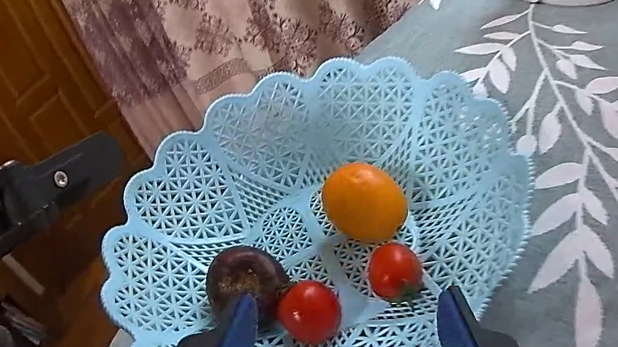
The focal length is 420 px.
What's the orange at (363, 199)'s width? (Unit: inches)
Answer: 1.7 in
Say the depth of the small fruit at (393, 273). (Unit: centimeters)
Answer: 18.3 cm
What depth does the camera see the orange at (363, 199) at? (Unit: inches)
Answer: 7.9 in
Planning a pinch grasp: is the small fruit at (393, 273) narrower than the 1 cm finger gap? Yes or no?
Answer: no
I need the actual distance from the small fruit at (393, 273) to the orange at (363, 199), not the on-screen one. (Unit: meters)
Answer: 0.040 m
